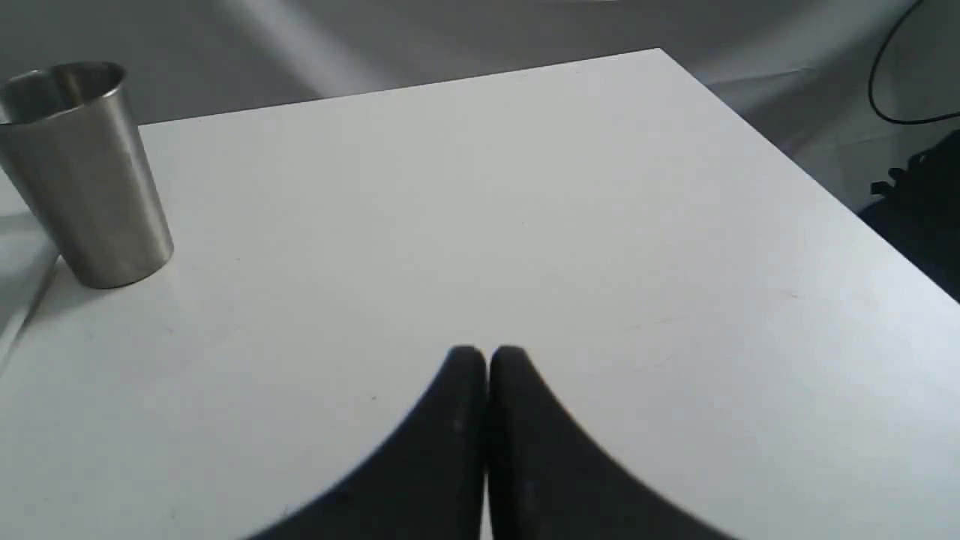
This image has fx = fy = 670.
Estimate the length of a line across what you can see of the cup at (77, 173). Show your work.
True size ≈ 14.7 cm
Endpoints: (48, 67), (109, 288)
Size in the image = √((109 - 48)² + (288 - 67)²) = 229 px
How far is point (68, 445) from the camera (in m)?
0.329
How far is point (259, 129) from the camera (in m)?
0.626
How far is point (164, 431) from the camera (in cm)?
33.3
